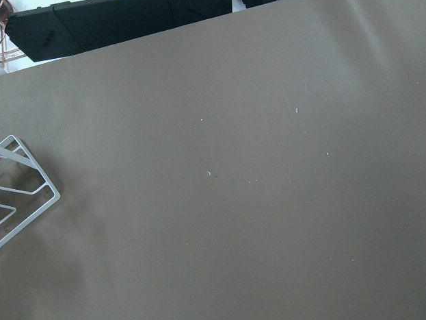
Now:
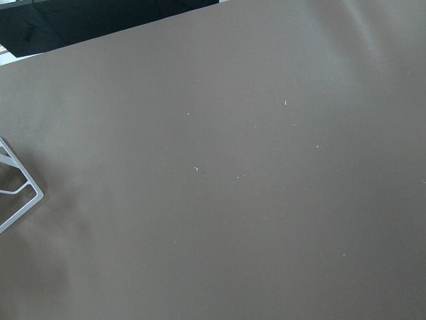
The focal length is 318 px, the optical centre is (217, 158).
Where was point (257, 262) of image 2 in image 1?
[267, 265]
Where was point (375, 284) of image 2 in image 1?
[382, 289]
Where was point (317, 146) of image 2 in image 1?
[327, 153]
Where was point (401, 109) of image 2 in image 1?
[409, 118]
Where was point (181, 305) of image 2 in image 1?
[193, 305]
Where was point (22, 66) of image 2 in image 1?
[40, 70]
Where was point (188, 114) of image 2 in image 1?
[201, 119]
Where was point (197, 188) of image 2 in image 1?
[210, 192]
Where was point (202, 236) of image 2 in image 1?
[214, 238]
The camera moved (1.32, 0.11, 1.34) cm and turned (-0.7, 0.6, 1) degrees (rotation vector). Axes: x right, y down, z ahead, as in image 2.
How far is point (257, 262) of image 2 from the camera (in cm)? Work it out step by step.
Match in image 1: (267, 265)
Lens distortion: small
Without the rotation = (267, 265) rotated by (0.7, -0.6, -1) degrees = (265, 260)
Shift in x = 265 - 257 = 8 px, too small to triangulate
Estimated depth ≈ 41.9 cm
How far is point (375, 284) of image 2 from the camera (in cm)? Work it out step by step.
Match in image 1: (382, 289)
Lens distortion: small
Without the rotation = (382, 289) rotated by (0.7, -0.6, -1) degrees = (379, 281)
Shift in x = 379 - 375 = 4 px, too small to triangulate
Estimated depth ≈ 40.3 cm
